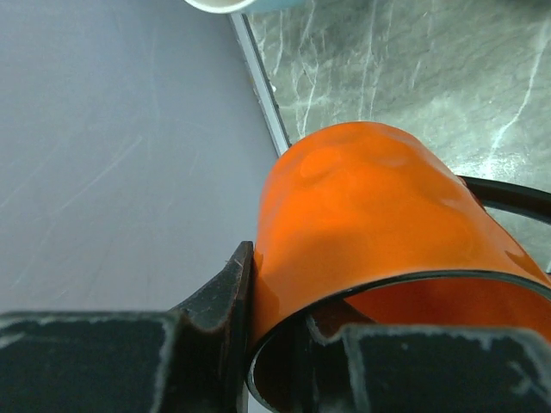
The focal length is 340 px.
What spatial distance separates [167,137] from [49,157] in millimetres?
80

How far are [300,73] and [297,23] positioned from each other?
36 mm

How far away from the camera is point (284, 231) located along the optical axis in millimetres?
105

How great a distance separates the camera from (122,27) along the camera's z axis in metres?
0.214

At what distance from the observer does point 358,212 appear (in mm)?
93

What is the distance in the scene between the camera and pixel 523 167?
0.767 feet

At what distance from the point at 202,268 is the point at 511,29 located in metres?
0.254

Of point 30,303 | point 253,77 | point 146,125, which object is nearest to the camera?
point 30,303

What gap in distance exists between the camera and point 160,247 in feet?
0.719

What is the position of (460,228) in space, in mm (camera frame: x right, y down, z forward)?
(47, 5, 86)

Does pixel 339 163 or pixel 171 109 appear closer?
pixel 339 163

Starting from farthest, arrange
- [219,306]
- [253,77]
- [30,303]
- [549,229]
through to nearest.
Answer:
[253,77] > [549,229] > [30,303] > [219,306]

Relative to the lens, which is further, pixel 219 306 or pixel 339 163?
pixel 339 163

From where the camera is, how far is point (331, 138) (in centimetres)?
12.3

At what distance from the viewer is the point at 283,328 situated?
8.4 centimetres

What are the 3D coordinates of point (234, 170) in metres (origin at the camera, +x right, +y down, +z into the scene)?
(-0.035, -0.033, 0.293)

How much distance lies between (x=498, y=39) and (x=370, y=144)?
166mm

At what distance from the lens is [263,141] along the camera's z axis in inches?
13.29

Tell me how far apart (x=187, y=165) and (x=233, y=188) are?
54mm

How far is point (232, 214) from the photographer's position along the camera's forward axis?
0.929 feet

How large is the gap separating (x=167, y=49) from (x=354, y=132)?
18.5 centimetres

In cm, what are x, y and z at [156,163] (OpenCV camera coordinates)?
(-7.9, -3.0, 22.4)
